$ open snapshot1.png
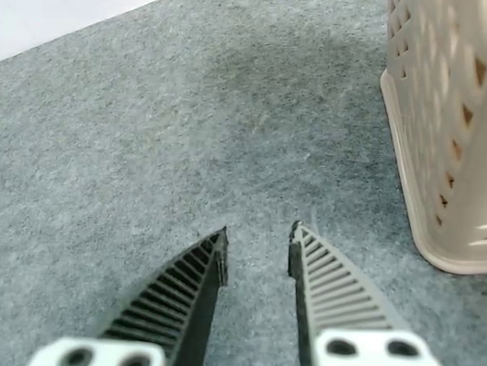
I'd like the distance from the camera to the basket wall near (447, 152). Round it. 5 inches
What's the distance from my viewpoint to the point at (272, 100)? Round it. 10 inches
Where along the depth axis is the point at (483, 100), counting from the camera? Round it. 4 inches
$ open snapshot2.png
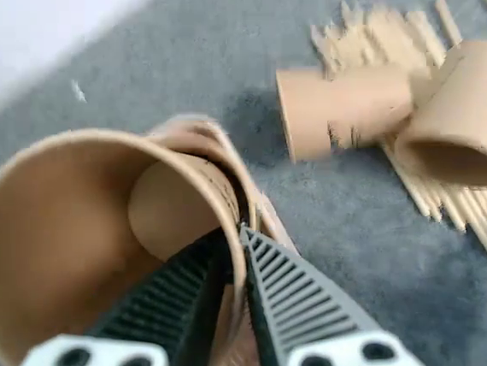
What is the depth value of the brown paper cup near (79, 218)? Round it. 6 inches
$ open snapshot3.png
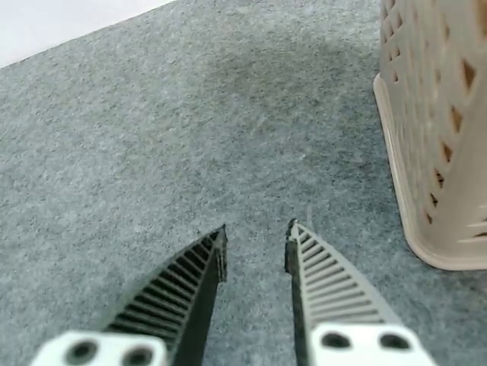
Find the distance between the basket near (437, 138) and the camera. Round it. 5 inches
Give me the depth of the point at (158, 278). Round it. 4 inches
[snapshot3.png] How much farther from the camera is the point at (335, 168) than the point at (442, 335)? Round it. 2 inches
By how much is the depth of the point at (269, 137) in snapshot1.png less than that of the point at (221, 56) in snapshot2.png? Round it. 5 inches
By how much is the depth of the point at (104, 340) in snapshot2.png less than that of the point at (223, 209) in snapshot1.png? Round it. 5 inches
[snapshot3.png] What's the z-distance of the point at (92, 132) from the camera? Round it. 11 inches
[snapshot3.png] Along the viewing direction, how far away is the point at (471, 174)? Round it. 4 inches
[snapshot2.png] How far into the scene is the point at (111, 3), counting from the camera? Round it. 15 inches
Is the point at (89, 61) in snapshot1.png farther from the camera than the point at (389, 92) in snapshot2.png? Yes
